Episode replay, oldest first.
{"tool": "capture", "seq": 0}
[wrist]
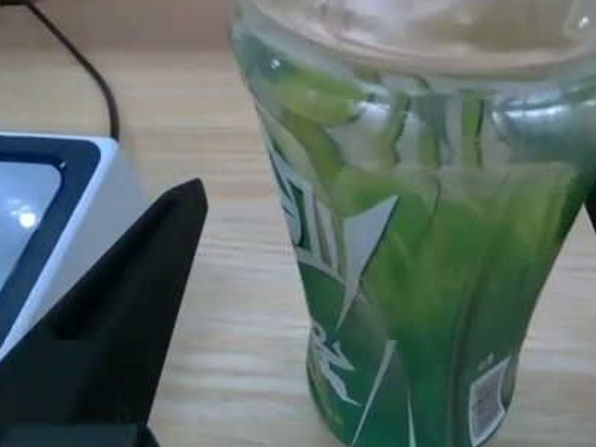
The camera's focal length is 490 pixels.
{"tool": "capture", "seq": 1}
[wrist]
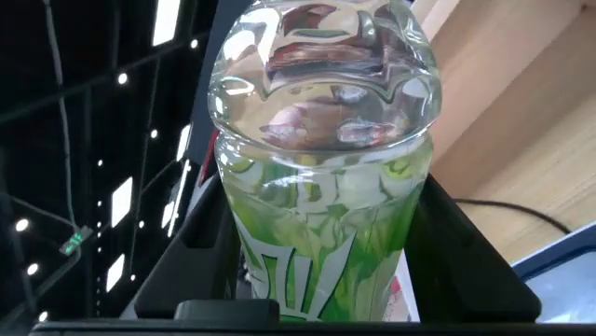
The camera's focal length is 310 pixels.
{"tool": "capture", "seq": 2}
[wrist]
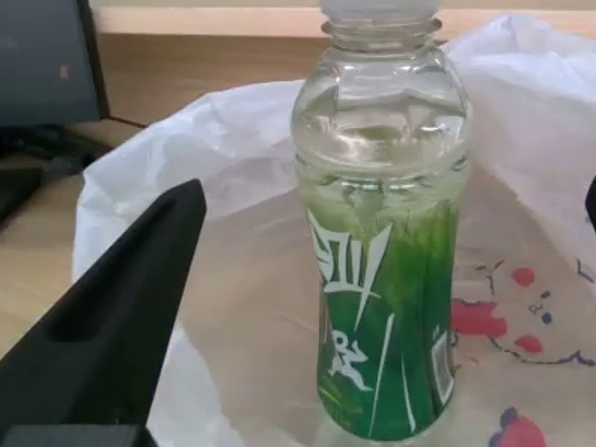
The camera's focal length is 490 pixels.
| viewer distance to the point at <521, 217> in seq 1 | 33.7 centimetres |
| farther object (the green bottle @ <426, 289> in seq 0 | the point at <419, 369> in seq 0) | the point at <419, 369> in seq 0 |
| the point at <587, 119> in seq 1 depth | 31.4 centimetres |
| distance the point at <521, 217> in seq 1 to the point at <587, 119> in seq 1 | 12.0 centimetres |
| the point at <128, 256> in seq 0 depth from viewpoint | 10.1 centimetres |
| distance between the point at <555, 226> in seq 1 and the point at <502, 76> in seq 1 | 25.4 centimetres |
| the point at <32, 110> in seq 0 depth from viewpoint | 37.3 centimetres |
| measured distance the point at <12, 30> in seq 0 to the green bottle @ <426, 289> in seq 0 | 48.0 centimetres |
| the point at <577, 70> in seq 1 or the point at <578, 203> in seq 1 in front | the point at <578, 203> in seq 1 |
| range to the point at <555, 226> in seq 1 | 29.6 centimetres |
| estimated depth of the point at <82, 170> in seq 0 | 20.3 centimetres |
